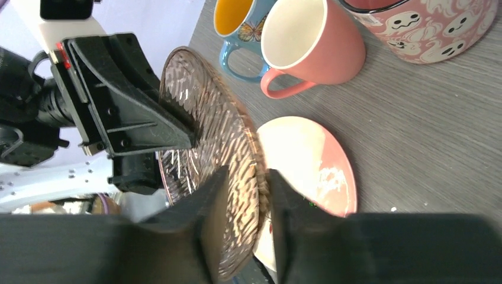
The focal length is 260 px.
- If the blue handle at (229, 47) is to end up where the pink mug at (323, 32) is now, must it go right or left in the camera view?
- Right.
- Sliding the blue handle at (229, 47) toward the pink mug at (323, 32)? Push it left or right, as the camera sees it?
- Right.
- Sorting items by how far they are from the camera, farthest first, does the pink mug at (323, 32) come after the blue handle at (229, 47)?
- Yes.
